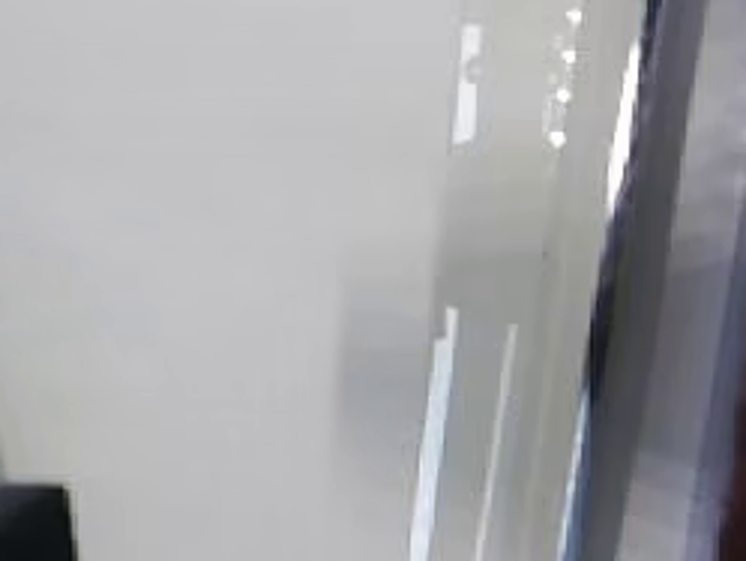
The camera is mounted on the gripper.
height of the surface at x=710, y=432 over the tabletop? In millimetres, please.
around 0 mm

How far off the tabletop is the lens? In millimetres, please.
around 207 mm

